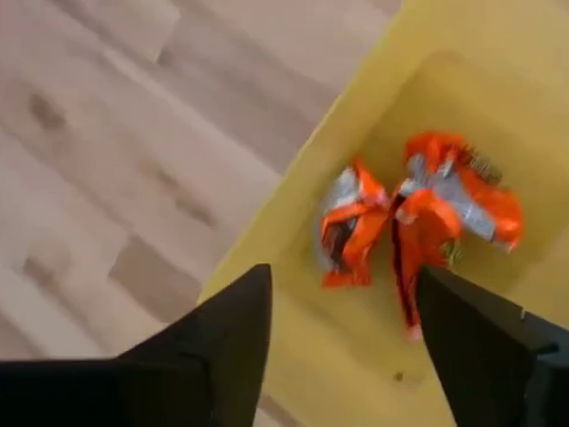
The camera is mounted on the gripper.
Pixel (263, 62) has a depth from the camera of 22.4 cm.
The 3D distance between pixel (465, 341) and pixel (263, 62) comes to 19.3 cm.
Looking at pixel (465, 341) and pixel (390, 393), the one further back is pixel (390, 393).
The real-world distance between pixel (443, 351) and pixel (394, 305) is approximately 13.3 cm.
